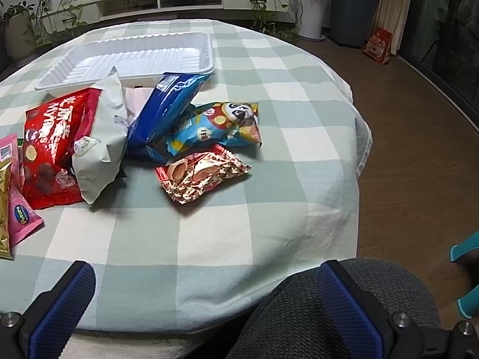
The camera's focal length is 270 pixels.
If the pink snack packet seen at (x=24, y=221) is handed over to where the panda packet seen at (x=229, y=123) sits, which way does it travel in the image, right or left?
right
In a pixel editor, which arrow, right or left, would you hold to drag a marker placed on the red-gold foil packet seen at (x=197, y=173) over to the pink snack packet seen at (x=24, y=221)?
left
